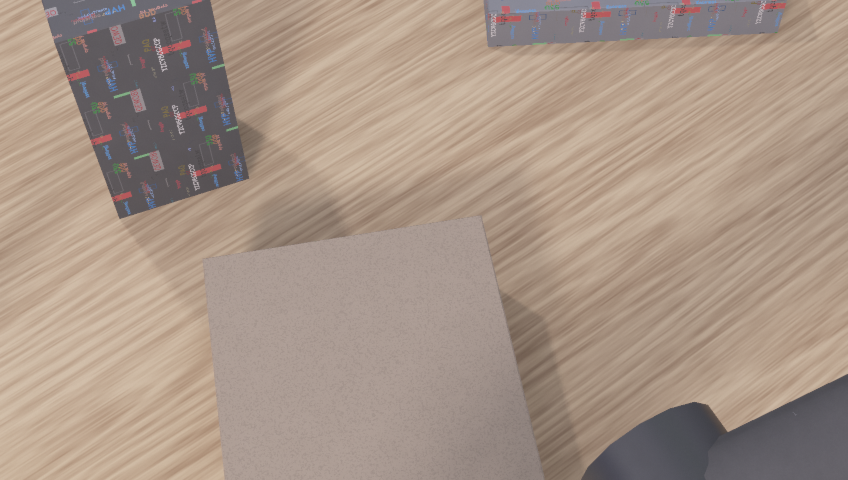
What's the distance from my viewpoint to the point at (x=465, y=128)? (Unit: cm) 88.6
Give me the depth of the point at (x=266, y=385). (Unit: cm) 71.1
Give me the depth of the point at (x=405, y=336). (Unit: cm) 72.6
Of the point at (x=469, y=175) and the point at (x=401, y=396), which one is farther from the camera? point at (x=469, y=175)
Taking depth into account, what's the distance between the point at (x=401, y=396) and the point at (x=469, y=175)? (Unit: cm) 20.5
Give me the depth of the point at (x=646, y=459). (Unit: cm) 45.0
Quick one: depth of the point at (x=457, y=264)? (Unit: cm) 75.0
